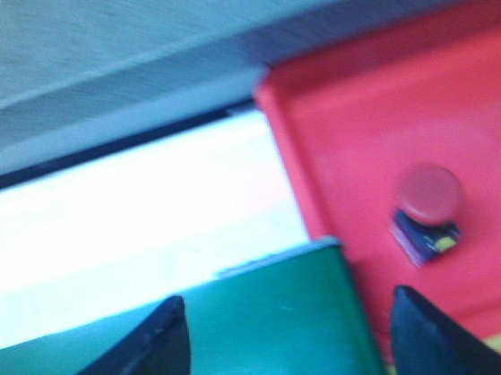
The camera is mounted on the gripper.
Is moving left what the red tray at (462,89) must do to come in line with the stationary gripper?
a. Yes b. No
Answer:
a.
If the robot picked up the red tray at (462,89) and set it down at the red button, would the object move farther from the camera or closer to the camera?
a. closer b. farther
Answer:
a.
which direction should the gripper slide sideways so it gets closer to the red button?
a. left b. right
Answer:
b.
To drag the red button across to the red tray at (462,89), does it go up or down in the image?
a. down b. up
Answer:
b.
